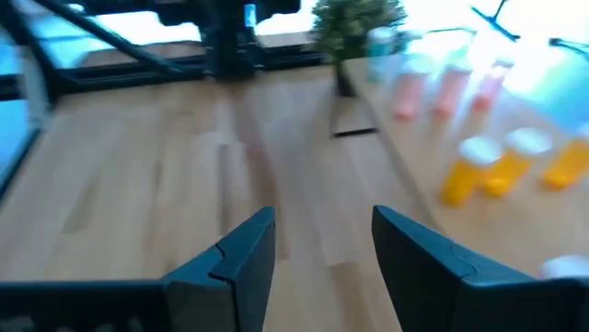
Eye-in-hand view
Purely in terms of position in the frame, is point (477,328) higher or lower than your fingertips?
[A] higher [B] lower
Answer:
B
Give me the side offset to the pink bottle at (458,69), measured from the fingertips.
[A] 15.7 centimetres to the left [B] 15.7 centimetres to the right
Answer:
B
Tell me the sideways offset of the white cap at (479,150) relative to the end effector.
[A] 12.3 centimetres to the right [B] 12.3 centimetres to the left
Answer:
A
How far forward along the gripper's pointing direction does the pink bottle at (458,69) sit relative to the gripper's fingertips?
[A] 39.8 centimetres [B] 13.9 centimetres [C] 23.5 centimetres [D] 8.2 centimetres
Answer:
C
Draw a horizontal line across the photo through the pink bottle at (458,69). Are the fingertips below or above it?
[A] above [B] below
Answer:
B
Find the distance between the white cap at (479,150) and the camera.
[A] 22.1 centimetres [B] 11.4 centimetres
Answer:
A
